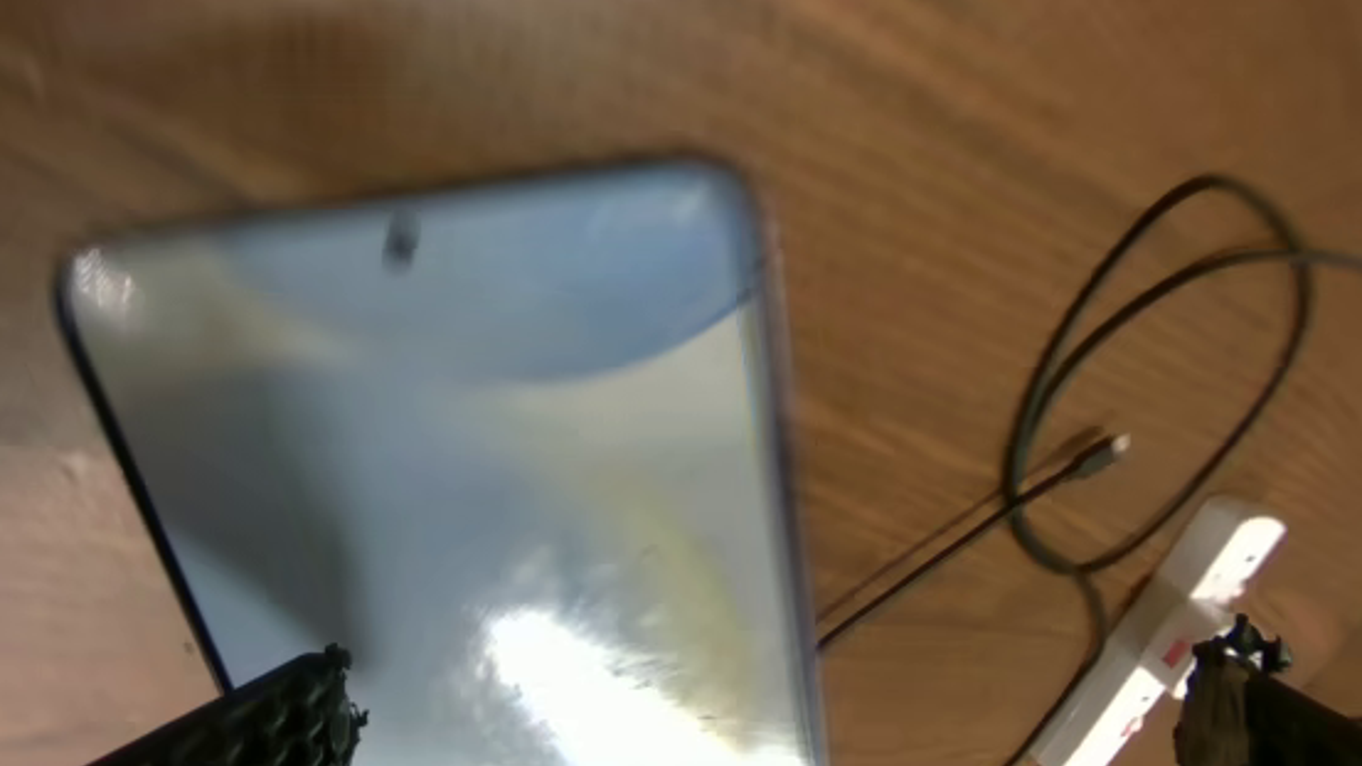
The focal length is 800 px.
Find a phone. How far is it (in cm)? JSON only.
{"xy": [437, 387], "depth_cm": 20.8}
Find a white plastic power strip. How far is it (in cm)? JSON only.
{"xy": [1176, 614], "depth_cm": 44.5}
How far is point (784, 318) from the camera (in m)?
0.251
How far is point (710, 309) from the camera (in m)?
0.236
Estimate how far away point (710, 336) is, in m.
0.241
